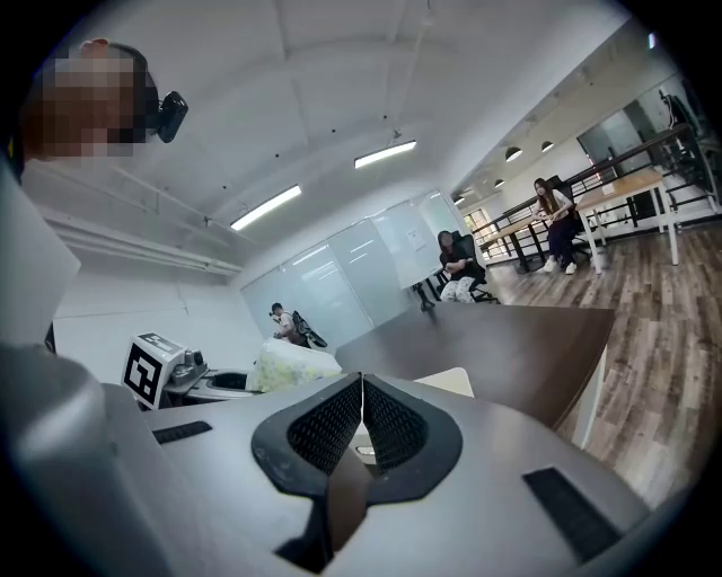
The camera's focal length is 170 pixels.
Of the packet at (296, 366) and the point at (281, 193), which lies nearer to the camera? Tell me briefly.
Closer: the packet at (296, 366)
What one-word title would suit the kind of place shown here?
Office
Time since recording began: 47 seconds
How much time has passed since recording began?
47 seconds have passed since recording began.
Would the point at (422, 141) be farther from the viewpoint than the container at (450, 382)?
Yes.
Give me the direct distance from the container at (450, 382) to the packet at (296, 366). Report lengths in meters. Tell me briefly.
It comes to 0.26 meters.
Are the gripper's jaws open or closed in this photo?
The gripper's jaws look closed, with their tips meeting.
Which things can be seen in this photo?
In view are a gripper, a dark table, a pale patterned soft item, a black-and-white square marker, several people, chairs, lighter tables and ceiling lights.
